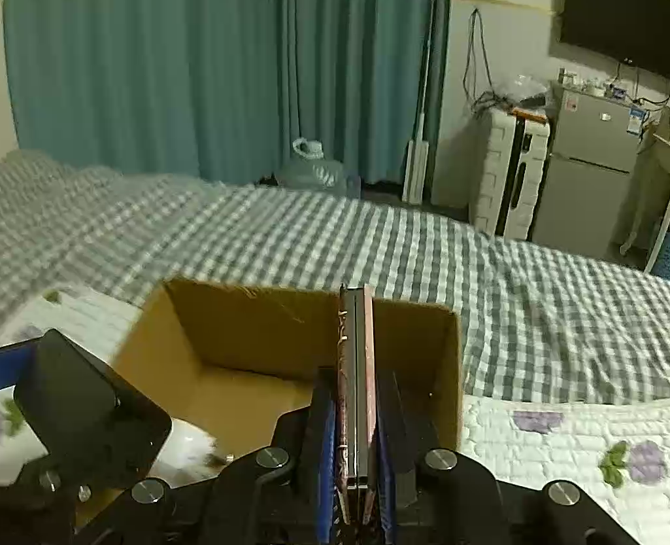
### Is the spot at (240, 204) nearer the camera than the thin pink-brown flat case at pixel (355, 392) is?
No

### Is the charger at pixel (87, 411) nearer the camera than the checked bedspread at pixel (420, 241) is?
Yes

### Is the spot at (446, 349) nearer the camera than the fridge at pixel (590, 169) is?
Yes

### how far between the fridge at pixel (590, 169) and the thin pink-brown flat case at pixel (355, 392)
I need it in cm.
Around 182.5 cm, point to point.

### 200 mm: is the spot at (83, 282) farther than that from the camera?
Yes

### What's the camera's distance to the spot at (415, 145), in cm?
Approximately 209.8 cm.

